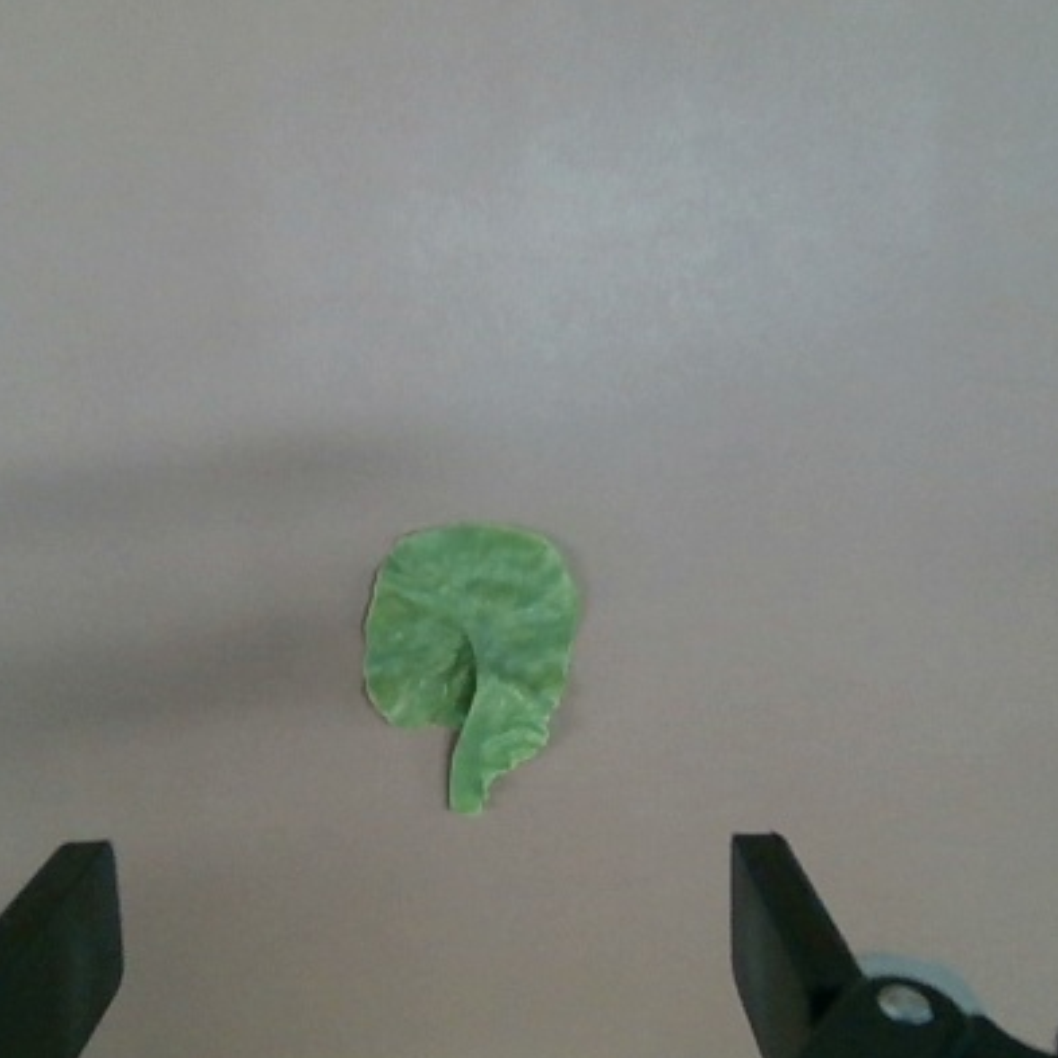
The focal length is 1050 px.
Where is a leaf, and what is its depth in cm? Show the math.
Position in the image: (475, 604)
Endpoints: (367, 647), (563, 684)
Span in the image = sqrt((563 - 367)**2 + (684 - 647)**2) = 199 px
Real span ~ 10.0 cm
Depth = focal length * real span / span in the image = 1050 * 10.0 / 199 = 52.8 cm
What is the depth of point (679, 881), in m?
0.54
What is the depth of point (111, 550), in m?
0.51
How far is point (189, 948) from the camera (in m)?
0.54
